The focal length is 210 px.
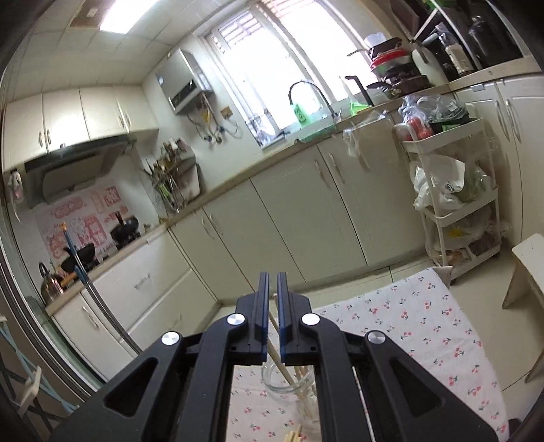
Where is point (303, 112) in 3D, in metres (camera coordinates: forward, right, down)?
(1.303, 0.207, -0.814)

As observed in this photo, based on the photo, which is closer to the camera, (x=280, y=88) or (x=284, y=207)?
(x=284, y=207)

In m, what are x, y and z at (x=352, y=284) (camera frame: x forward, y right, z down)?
(1.072, 0.434, 0.314)

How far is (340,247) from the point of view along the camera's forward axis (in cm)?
103.8

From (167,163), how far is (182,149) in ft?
0.636

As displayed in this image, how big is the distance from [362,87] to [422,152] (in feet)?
2.585

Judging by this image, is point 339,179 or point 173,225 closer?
point 339,179

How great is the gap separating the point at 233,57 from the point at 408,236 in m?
1.869

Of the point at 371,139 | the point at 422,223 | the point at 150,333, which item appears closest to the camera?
the point at 371,139

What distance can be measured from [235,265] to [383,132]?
109.8 centimetres

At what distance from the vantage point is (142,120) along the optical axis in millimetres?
1489

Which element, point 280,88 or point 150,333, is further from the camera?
point 280,88

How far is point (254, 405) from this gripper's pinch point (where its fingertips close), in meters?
0.299

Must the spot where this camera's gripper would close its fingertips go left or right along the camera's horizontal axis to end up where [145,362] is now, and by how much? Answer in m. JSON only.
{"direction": "left", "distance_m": 0.046}

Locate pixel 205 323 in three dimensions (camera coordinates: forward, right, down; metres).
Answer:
(1.345, -0.493, 0.694)

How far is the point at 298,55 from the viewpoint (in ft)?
3.925

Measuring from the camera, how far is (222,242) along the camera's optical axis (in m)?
1.254

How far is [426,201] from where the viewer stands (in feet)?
1.987

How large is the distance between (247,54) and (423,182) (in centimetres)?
165.6

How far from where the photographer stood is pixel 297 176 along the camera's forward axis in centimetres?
94.9

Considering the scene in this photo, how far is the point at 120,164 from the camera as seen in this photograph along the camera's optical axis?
1.577 metres

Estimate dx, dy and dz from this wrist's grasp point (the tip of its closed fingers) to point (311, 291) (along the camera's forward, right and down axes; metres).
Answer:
(1.074, 0.225, 0.345)

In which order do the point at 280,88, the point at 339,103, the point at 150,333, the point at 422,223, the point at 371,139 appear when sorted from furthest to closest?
the point at 280,88 > the point at 339,103 > the point at 150,333 > the point at 422,223 > the point at 371,139

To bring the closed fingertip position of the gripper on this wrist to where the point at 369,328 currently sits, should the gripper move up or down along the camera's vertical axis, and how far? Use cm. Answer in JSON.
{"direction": "down", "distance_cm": 14.1}

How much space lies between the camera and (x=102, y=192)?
136.5 centimetres

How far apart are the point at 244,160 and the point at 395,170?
1.136 meters

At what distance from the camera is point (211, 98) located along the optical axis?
1414 millimetres
